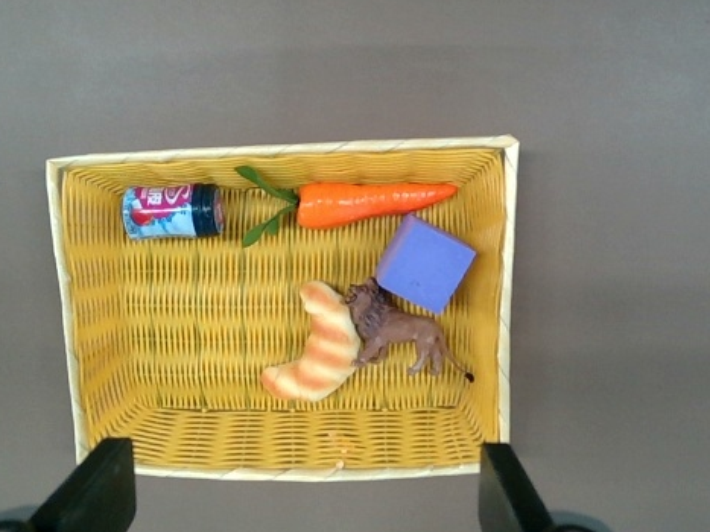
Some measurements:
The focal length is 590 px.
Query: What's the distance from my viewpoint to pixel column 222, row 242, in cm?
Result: 55.0 centimeters.
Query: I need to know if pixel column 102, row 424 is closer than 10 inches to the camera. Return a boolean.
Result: False
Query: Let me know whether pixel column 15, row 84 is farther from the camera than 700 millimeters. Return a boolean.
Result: False
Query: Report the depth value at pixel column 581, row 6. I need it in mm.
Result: 505 millimeters.
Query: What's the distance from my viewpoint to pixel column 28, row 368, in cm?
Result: 58.5 centimeters.
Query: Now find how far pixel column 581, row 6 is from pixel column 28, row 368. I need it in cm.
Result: 62.5 centimeters.
